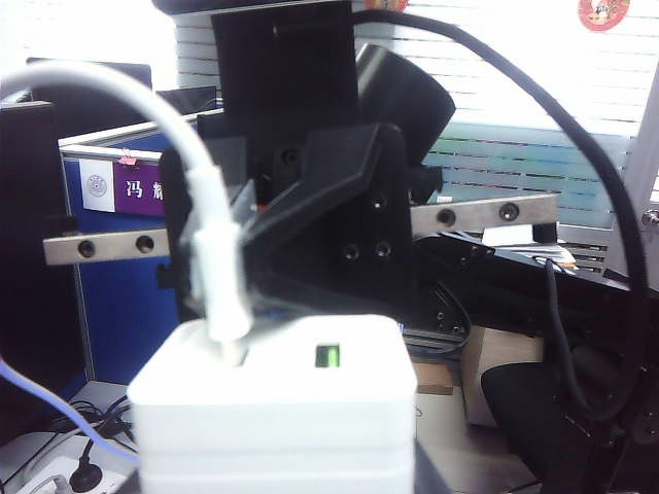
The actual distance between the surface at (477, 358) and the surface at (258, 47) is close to 2.0 m.
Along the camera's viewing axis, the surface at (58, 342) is 0.6 m out.
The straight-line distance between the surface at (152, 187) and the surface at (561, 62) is 1.5 m.
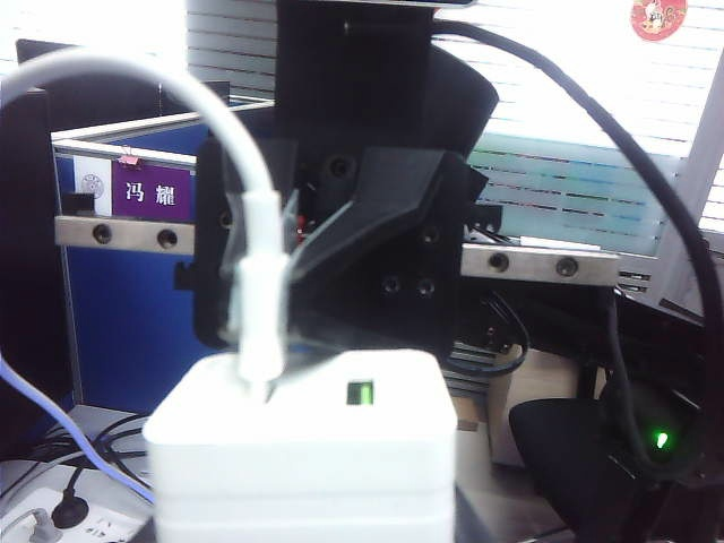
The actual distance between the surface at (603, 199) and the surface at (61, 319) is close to 1.7 m.
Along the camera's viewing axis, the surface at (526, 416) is 1.7 m out.
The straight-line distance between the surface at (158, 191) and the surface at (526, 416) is 1.4 m.
